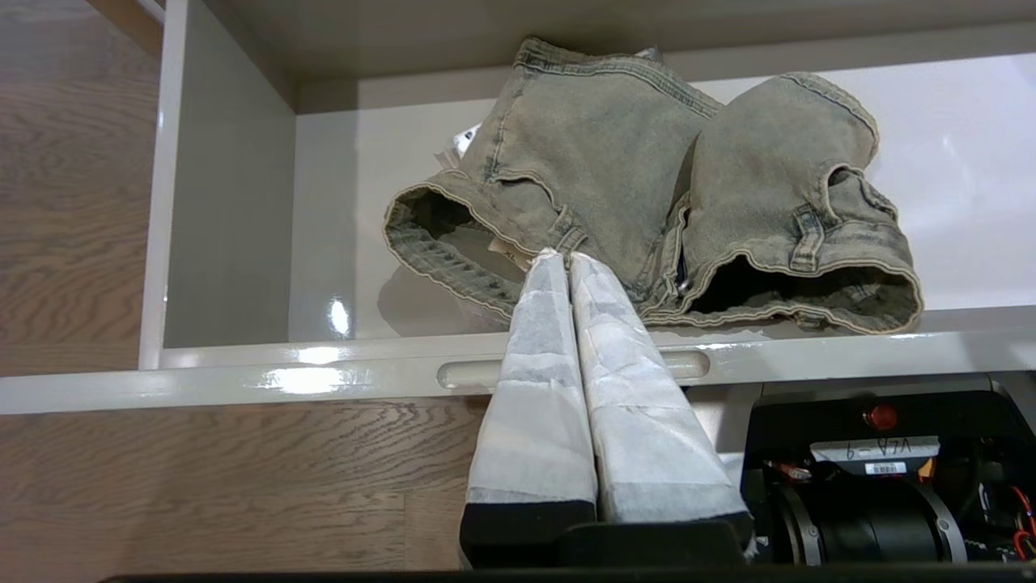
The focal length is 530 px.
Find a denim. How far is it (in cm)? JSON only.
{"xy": [714, 197], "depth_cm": 34.3}
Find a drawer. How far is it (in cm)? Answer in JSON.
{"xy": [321, 91], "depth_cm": 47.4}
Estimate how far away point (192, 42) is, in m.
0.333
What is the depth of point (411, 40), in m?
0.425
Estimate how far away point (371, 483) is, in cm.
75.7
